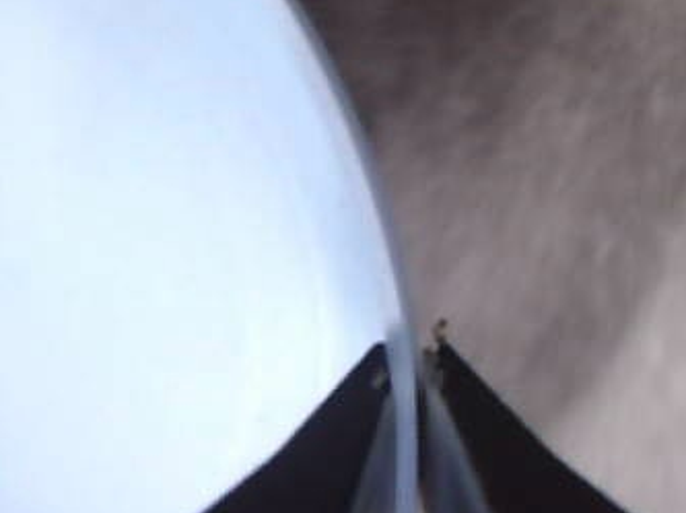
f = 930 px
Query: Please determine how far apart the light blue plate at (25, 172) and point (310, 493) are.
a: 49mm
b: 107mm
c: 233mm
Result: b
Query: Which of point (163, 137) and point (388, 338) is at the front, depth-wise?
a: point (388, 338)
b: point (163, 137)
Result: a
Query: Estimate the distance that separates point (101, 240) and point (555, 219).
a: 155mm
b: 292mm
c: 82mm
d: 550mm
Result: c
